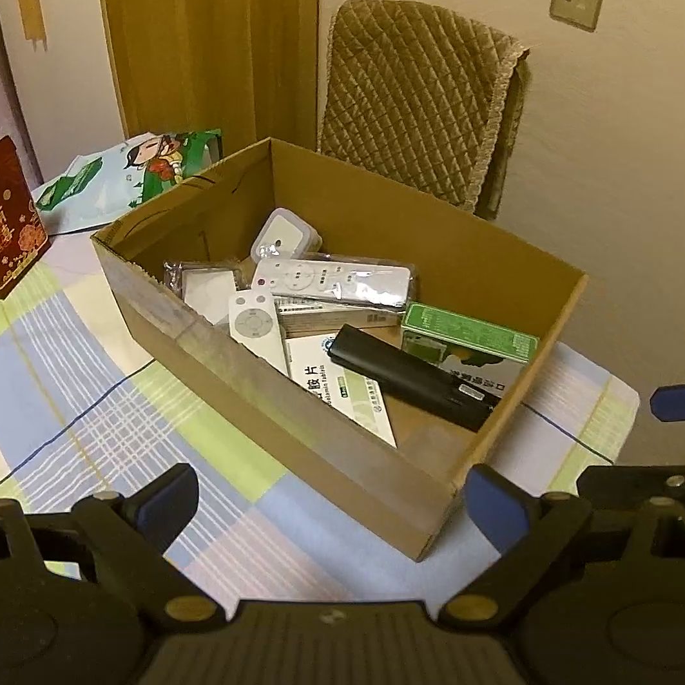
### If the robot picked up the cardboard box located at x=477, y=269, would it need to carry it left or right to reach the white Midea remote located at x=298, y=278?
Left

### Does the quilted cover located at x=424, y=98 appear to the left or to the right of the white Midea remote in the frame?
Right

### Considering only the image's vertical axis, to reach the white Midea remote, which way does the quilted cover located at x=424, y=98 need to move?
Down

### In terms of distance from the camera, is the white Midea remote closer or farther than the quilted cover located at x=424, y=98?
Closer

